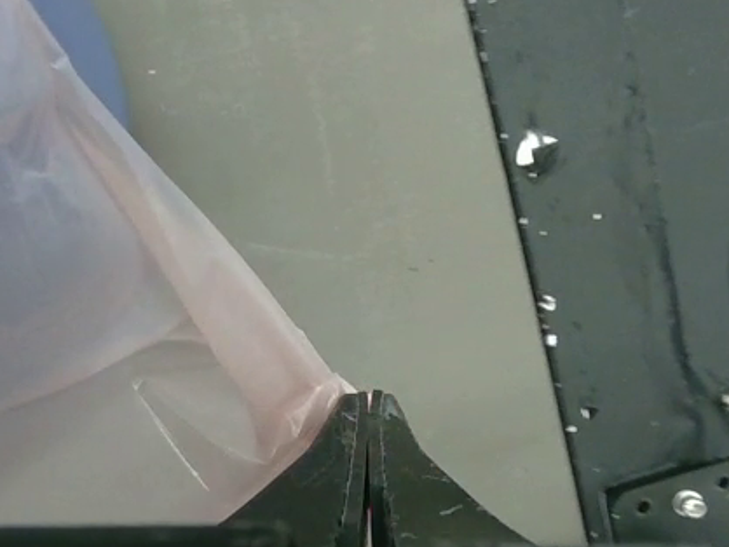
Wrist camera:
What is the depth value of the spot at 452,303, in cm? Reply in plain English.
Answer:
The spot at 452,303 is at a depth of 30.3 centimetres.
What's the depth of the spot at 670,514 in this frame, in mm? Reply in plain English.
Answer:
In camera coordinates, the spot at 670,514 has a depth of 317 millimetres.
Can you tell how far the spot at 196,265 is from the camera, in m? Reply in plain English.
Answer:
The spot at 196,265 lies at roughly 0.282 metres from the camera.
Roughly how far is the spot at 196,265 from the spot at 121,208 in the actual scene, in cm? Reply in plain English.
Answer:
The distance from the spot at 196,265 to the spot at 121,208 is 3.9 centimetres.
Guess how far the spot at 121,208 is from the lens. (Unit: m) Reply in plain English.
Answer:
Relative to the camera, the spot at 121,208 sits at a depth of 0.284 metres.
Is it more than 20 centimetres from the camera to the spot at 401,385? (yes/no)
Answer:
yes
